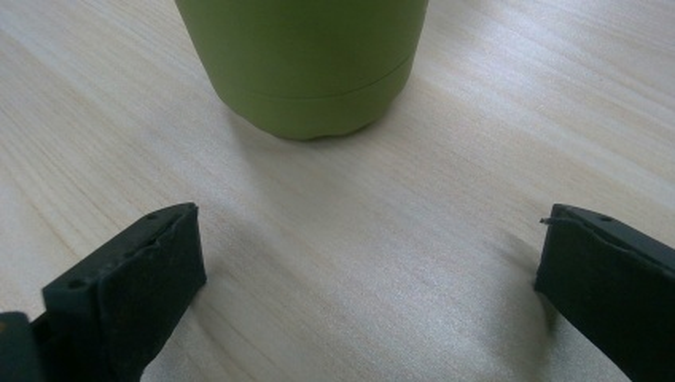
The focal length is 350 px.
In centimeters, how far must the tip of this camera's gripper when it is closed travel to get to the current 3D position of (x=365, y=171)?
1.3

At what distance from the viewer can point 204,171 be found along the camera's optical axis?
0.113 meters

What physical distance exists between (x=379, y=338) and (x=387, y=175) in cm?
4.9

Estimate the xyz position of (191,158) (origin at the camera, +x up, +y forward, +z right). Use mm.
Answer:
(11, 115, -48)

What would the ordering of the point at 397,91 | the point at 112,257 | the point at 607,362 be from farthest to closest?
the point at 397,91, the point at 607,362, the point at 112,257

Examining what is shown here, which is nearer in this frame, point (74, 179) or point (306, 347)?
point (306, 347)

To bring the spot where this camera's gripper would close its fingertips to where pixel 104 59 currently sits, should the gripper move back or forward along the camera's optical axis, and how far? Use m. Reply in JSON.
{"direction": "forward", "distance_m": 0.024}

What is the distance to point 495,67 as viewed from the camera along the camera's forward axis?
13.4 centimetres

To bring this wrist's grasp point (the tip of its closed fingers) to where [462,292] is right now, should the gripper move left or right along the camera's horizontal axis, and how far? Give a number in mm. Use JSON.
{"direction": "right", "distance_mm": 26}

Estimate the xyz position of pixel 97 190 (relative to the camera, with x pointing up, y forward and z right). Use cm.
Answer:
(0.0, 11.0, -7.7)

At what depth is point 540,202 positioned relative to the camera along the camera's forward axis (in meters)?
0.108

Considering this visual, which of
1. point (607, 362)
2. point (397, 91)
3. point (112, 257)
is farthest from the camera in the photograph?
point (397, 91)

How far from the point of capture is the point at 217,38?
0.261 feet

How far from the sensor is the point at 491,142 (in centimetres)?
11.8

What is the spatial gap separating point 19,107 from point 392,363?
6.08 inches

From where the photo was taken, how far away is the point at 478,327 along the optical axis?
9.2cm

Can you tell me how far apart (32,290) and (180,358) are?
0.158ft

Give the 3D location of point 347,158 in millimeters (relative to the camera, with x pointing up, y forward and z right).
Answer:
(11, 115, 4)

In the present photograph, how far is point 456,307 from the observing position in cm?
9.4

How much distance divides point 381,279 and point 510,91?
8.7 centimetres

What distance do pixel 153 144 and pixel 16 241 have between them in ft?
0.157

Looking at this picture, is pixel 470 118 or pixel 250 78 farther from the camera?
pixel 470 118

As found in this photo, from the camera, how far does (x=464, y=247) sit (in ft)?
0.332

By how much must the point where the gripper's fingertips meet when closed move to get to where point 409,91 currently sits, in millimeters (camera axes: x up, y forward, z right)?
(43, 16, 18)

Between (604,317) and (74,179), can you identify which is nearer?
(604,317)

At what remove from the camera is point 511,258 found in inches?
3.93
